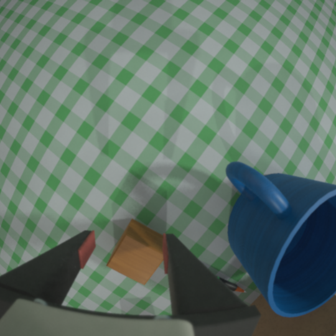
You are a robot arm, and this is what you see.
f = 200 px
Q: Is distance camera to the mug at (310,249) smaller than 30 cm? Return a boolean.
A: true
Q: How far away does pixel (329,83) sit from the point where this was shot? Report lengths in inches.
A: approximately 5.9 in
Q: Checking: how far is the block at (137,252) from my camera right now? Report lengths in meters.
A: approximately 0.124 m
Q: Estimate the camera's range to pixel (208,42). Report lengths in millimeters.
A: approximately 144 mm
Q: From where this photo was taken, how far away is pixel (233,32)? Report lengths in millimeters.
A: approximately 144 mm
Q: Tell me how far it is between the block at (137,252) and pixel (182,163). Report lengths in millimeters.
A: approximately 73 mm
